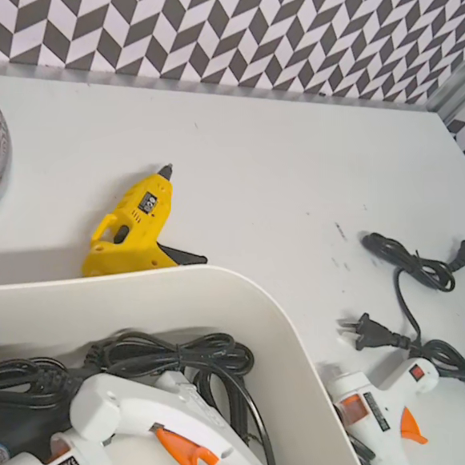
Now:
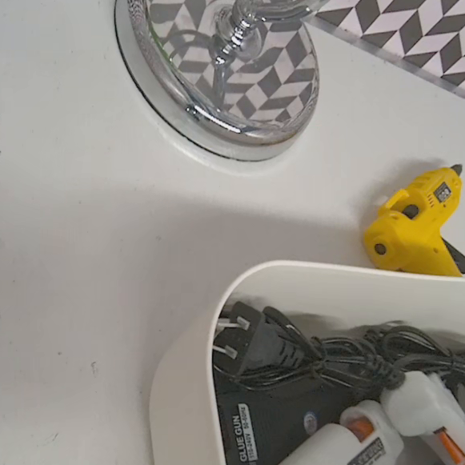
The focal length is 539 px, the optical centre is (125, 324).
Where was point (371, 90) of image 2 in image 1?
[77, 116]
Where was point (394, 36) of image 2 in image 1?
[96, 56]
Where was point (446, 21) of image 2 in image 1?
[131, 33]
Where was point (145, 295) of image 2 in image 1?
out of view
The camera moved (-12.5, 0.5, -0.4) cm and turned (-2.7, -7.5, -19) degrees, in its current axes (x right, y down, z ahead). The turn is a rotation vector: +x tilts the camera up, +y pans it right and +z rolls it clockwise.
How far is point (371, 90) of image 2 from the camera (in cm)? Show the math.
Same point in image 1: (77, 116)
Lens distortion: small, but non-square pixels can throw off triangulation
Depth ≈ 46.6 cm
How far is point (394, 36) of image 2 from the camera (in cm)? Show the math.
Same point in image 1: (96, 56)
Lens distortion: small, but non-square pixels can throw off triangulation
Depth ≈ 47.3 cm
